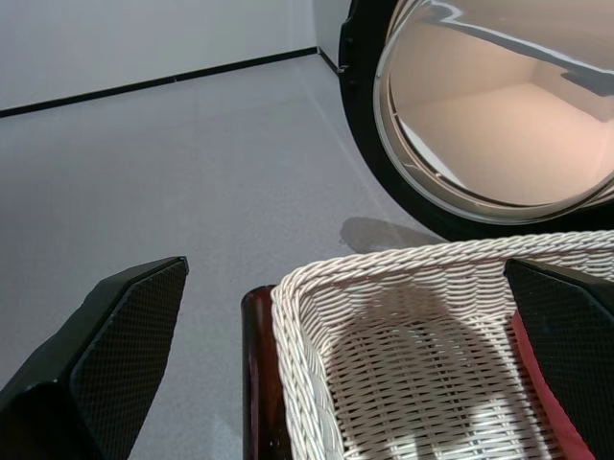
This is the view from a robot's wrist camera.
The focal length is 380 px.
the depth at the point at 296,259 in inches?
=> 32.9
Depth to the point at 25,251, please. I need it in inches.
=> 37.7
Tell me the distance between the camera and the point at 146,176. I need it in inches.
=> 45.2
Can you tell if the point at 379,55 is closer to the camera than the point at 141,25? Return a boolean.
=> true
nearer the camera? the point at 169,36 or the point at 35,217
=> point at 35,217
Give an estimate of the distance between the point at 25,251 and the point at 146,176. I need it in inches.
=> 14.7
